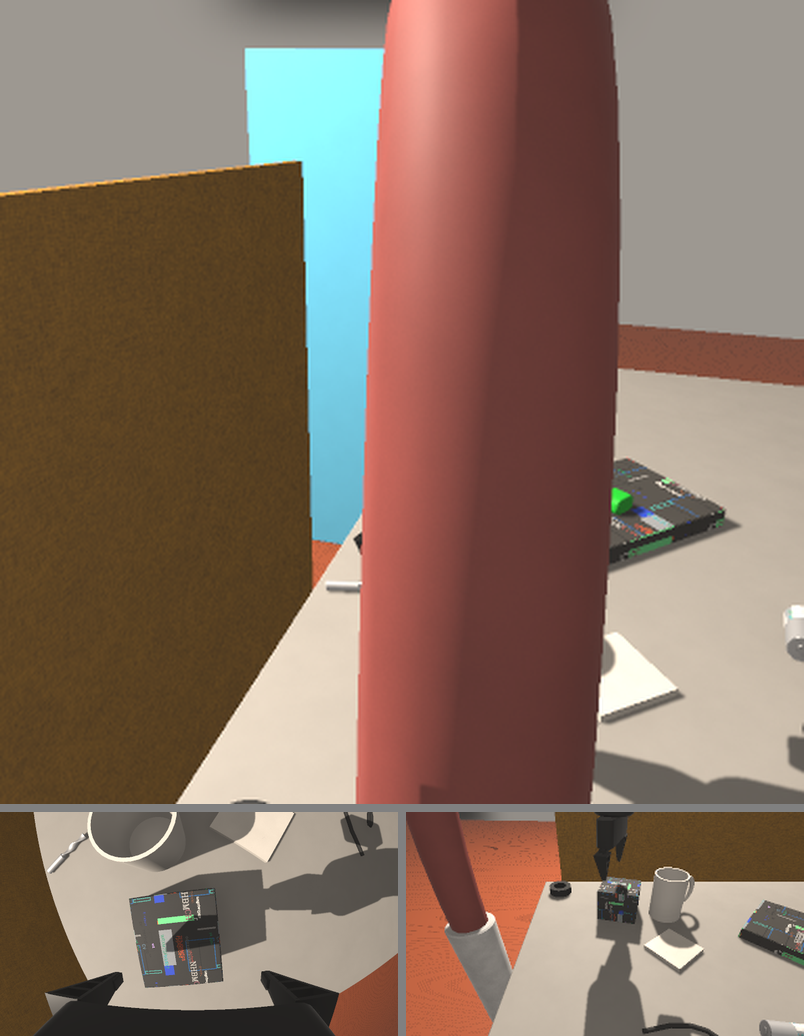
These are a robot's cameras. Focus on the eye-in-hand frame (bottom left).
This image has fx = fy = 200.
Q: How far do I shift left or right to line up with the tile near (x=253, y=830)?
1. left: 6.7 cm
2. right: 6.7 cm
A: 2
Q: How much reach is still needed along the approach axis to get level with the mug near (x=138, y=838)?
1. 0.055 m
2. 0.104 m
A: 2
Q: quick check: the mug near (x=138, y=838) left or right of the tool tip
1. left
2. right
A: 1
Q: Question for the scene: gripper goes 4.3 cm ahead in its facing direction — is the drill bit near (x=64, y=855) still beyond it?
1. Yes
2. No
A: 1
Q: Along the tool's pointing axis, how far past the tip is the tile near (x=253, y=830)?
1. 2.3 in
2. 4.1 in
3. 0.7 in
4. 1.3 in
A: 2
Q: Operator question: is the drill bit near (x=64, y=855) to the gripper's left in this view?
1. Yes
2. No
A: 1
